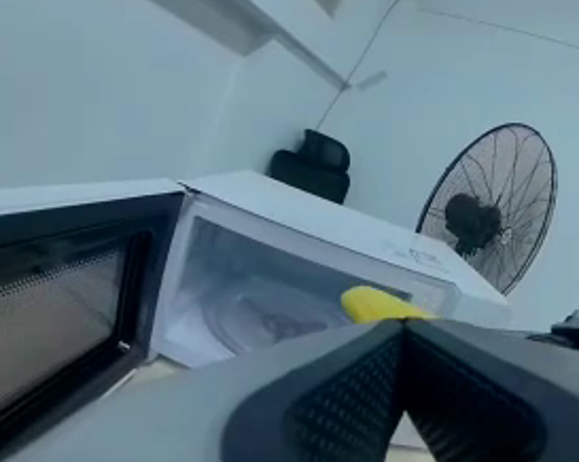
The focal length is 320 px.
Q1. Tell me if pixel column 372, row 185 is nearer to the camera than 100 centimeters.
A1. No.

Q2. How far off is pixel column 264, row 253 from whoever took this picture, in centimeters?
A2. 68.9 centimeters.

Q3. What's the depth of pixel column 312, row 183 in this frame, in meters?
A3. 1.627 meters.

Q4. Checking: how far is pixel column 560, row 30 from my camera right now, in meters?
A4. 1.043 meters.

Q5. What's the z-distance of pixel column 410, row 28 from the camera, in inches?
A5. 59.7 inches.

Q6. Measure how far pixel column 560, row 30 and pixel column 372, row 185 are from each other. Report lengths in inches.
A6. 54.2 inches.

